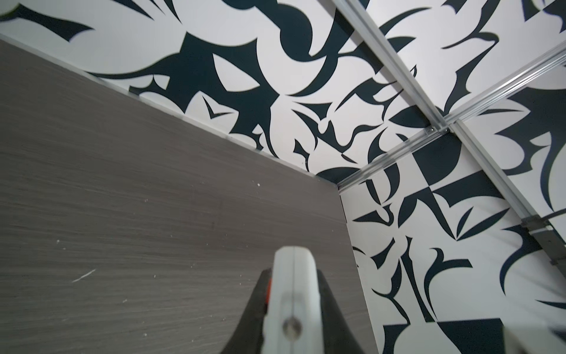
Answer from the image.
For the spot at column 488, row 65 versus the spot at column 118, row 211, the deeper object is the spot at column 488, row 65.
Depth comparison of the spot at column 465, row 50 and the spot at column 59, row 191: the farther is the spot at column 465, row 50.
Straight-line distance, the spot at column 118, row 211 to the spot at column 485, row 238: 0.810 m.
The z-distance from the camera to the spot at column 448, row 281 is 0.535 m.
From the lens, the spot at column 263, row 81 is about 0.486 m away.
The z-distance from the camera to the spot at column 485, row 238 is 0.505 m.
